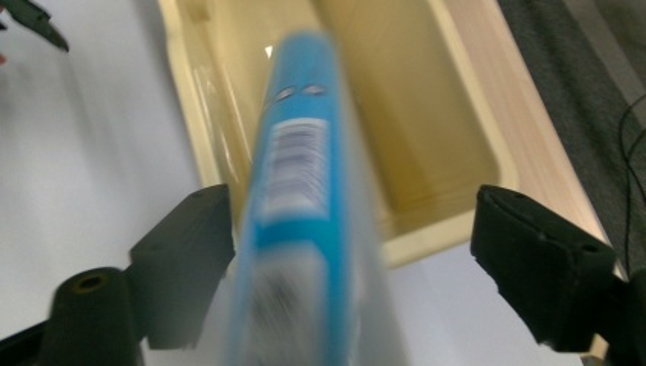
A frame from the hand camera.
What depth would a depth sensor at the camera report for the bin at <448, 130>? (in millimeters)
Answer: 219 mm
the blurred package at <300, 199> or the point at <83, 205> nearer to camera
Answer: the blurred package at <300, 199>
what is distance of the point at <564, 116> to the camera
(in millimeters)
Answer: 1186 mm
If I'm looking through this camera, how far away is the point at <171, 25>? (in millimeters)
Answer: 191 mm
What's the distance between the blurred package at <300, 199> and the bin at <448, 130>? (in millimeters)
Answer: 147 mm
Say the depth of the point at <300, 25>. (in millimeters)
Answer: 352 mm
Judging by depth only, is the point at <122, 77> nearer to the viewer than the point at <630, 136>?
Answer: yep
How far does the point at <171, 25> sit from the point at <189, 46>? (in millimeters)
Answer: 17 mm
